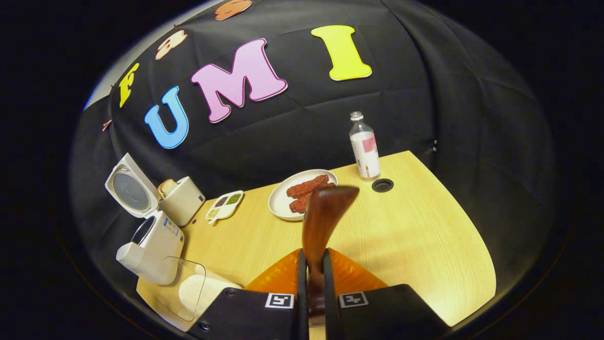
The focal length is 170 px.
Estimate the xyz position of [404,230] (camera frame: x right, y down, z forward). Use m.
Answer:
(0.180, 0.119, 0.231)

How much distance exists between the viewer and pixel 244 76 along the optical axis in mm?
494

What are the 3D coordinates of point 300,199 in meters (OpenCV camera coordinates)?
(-0.005, 0.089, 0.425)

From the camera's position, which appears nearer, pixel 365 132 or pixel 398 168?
pixel 365 132

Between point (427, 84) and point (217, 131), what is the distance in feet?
2.970

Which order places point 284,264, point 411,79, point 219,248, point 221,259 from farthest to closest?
point 411,79 > point 219,248 > point 221,259 > point 284,264

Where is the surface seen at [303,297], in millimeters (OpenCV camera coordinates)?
(-1, 81, 66)

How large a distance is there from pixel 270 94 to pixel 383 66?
440mm

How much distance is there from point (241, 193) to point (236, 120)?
12.84 inches

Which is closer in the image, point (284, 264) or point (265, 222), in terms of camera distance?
point (284, 264)

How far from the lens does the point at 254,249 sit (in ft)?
1.097

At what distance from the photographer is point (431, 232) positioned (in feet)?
0.643

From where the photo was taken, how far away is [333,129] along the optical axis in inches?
22.77

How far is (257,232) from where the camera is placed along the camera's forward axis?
0.386 metres

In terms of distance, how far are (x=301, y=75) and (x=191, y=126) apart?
1.767ft

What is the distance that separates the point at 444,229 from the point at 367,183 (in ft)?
0.780

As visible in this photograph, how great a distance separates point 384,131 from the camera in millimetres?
562

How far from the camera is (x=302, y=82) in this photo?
499 mm

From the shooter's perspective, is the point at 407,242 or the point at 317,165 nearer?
the point at 407,242

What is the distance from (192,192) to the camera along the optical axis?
0.654 metres

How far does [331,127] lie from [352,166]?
0.190 meters

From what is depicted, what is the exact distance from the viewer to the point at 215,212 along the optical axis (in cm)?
54.3

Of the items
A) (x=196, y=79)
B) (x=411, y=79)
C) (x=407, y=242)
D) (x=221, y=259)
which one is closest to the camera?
(x=407, y=242)
